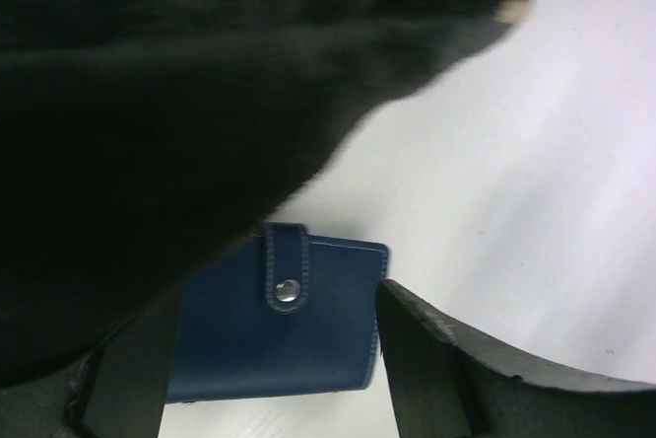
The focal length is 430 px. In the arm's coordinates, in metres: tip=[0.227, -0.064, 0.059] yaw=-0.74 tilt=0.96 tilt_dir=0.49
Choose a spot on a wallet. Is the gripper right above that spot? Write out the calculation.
Wallet: pixel (278, 335)
Going straight down, the gripper lands at: (242, 281)
Gap right in the image ~ 0.016 m
Gap up in the image ~ -0.025 m
Image right, in the arm's axes = (cos(yaw), sin(yaw)) = (cos(-0.74), sin(-0.74)) = (0.738, -0.674)
Image up, in the arm's axes = (-sin(yaw), cos(yaw)) = (0.674, 0.738)
Move = gap right * image right + gap up * image up = 0.016 * (0.738, -0.674) + (-0.025) * (0.674, 0.738) = (-0.005, -0.029) m
New position = tip + move = (0.227, -0.064) + (-0.005, -0.029) = (0.222, -0.093) m
Distance to move = sqrt((-0.005)**2 + (-0.029)**2) = 0.029 m
Lined up (within 0.02 m)? 0.029 >= 0.02, so no
